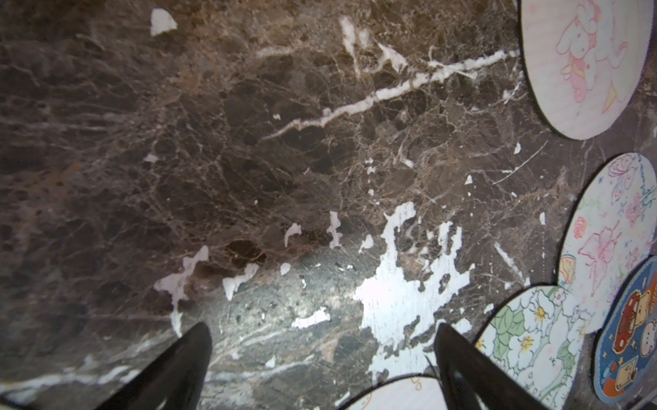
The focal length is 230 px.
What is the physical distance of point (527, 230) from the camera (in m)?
0.191

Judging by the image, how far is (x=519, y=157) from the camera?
0.176 metres

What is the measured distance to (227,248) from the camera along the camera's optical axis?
0.373 ft

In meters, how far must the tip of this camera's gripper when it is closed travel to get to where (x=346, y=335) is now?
0.058

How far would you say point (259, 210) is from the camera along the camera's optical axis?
0.116m

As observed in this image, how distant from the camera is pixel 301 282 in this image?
0.129 m

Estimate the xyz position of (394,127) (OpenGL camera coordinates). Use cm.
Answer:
(4.3, 4.2, -13.6)

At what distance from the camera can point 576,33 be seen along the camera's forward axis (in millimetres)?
179

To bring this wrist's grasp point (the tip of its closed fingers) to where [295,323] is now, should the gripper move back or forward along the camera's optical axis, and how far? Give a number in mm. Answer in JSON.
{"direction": "forward", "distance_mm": 36}

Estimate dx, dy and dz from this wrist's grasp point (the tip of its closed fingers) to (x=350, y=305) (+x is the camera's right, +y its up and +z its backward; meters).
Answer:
(0.017, -0.008, -0.047)

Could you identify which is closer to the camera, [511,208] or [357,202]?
[357,202]

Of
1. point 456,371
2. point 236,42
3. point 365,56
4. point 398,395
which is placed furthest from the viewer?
point 398,395

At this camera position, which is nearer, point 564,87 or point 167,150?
point 167,150

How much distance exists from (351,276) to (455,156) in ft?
0.335

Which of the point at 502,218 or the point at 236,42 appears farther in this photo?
the point at 502,218

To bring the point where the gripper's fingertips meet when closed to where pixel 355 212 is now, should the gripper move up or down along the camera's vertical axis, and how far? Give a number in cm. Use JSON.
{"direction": "up", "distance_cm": 4.6}

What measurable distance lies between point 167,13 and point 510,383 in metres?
0.169

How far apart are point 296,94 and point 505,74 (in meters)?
0.152

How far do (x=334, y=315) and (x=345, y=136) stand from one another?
0.099 meters

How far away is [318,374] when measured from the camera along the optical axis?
0.463 ft

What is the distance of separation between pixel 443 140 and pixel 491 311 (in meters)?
0.142

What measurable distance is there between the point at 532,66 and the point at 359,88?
14.3cm

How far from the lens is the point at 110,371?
0.340ft

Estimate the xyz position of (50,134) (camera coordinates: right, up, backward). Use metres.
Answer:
(-0.103, 0.025, -0.087)

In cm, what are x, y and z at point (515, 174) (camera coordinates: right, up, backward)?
(14.9, 2.2, -17.7)

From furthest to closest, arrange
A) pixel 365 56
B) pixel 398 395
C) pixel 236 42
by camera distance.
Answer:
pixel 398 395 → pixel 365 56 → pixel 236 42

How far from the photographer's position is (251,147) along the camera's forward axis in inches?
4.38
